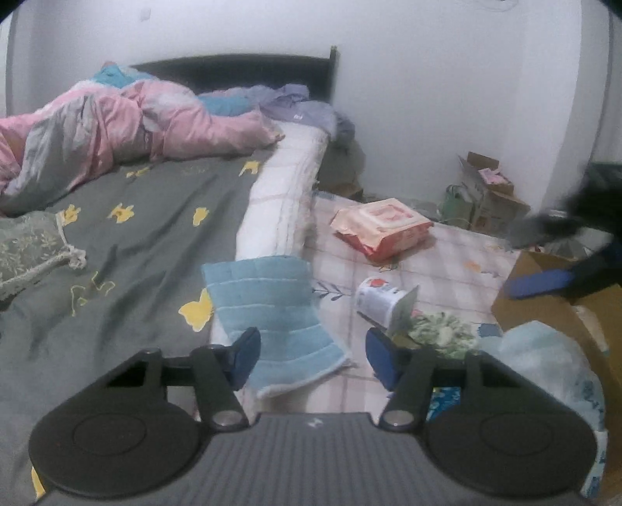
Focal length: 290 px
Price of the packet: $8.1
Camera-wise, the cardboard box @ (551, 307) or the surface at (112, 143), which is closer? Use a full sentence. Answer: Of the cardboard box @ (551, 307) and the surface at (112, 143), the shallower in depth is the cardboard box @ (551, 307).
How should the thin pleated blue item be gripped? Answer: Gently, pinching one edge
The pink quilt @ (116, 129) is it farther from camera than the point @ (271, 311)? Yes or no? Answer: Yes
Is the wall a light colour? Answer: Yes, it's whitish.
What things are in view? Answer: A bed with rumpled bedding, a pleated blue face mask, a red and white packet, a white tub, cardboard boxes and a plastic bag.
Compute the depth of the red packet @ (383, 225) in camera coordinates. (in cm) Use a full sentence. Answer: The range from the camera to the red packet @ (383, 225) is 46.5cm.
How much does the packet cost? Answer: The packet costs $8.1.
